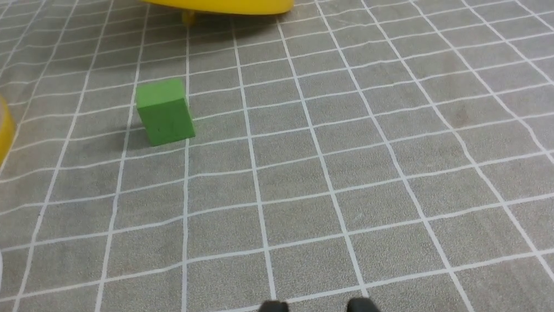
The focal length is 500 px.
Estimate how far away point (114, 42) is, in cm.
55.7
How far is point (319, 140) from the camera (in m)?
0.38
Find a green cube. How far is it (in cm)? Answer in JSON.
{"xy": [163, 111], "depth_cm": 38.0}
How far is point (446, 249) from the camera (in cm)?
28.4
